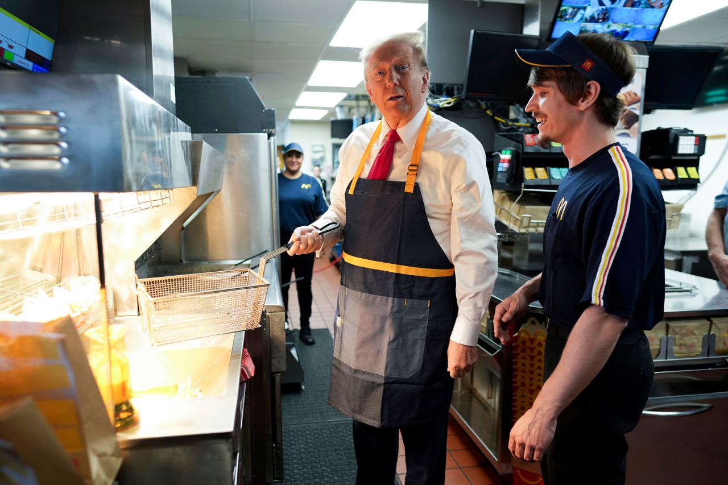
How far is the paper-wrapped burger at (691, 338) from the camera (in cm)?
219.1
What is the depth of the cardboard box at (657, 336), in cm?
216.4
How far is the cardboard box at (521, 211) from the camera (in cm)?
269.1
